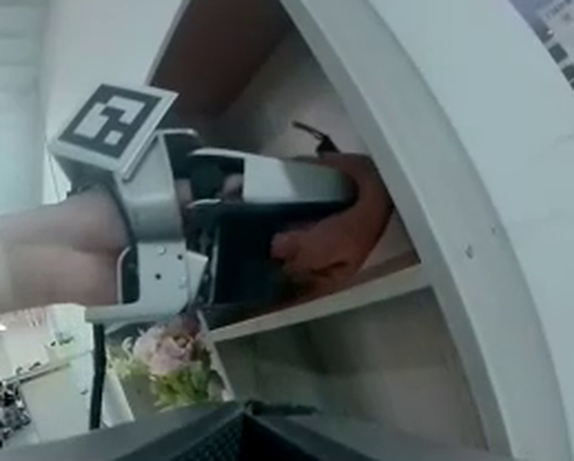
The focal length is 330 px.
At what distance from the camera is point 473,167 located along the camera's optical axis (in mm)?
253

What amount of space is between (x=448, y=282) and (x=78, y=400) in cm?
196.5

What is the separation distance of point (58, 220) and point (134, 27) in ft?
2.335

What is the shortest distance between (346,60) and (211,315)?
275 mm

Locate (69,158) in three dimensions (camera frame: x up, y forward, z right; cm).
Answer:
(4.3, 16.8, -12.6)

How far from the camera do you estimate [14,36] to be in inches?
57.76

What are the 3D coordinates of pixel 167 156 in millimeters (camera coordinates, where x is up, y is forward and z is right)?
(44, 184, -69)

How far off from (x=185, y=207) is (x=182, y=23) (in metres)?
0.202

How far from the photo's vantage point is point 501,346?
0.537ft

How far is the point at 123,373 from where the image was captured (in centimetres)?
53.1

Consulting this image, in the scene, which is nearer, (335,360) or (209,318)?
(209,318)

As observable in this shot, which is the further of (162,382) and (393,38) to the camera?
(162,382)

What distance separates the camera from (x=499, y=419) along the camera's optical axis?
14.3 cm

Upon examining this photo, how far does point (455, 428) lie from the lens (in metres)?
0.300

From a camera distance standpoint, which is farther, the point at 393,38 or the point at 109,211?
the point at 393,38

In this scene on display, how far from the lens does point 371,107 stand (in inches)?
6.57

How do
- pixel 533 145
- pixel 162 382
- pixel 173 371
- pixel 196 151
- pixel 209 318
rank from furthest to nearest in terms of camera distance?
pixel 162 382 > pixel 173 371 > pixel 209 318 > pixel 533 145 > pixel 196 151

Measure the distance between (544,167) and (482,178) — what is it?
49mm

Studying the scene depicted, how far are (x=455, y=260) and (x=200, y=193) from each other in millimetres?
144

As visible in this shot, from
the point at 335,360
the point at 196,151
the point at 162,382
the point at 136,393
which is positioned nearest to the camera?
the point at 196,151

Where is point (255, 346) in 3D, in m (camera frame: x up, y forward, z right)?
(-0.132, 0.364, -0.033)

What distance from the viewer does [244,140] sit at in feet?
1.427

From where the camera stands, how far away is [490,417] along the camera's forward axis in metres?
0.146
